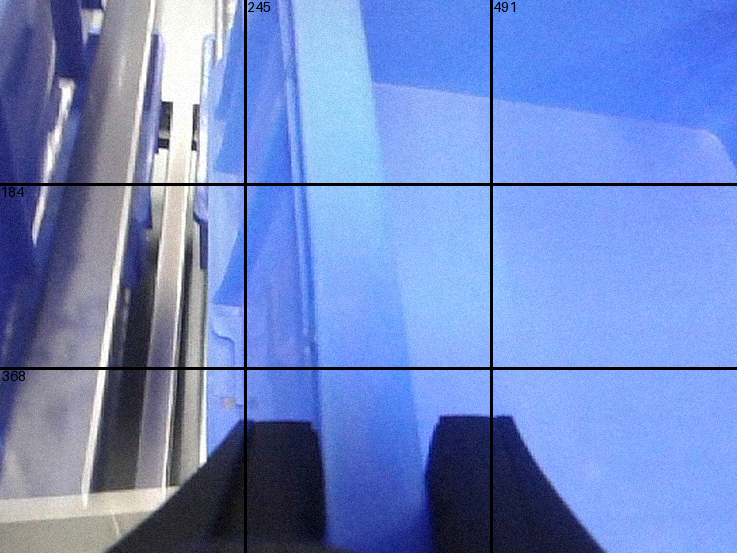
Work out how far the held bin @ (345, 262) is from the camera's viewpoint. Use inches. 4.3 inches
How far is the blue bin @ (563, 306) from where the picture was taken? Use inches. 13.0 inches
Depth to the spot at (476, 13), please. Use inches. 12.3 inches
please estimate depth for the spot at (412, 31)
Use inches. 12.6 inches
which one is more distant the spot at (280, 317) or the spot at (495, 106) The spot at (495, 106)
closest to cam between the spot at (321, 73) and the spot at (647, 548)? The spot at (321, 73)
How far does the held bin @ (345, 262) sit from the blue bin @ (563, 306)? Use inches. 9.5 inches
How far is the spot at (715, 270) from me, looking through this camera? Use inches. 14.6 inches
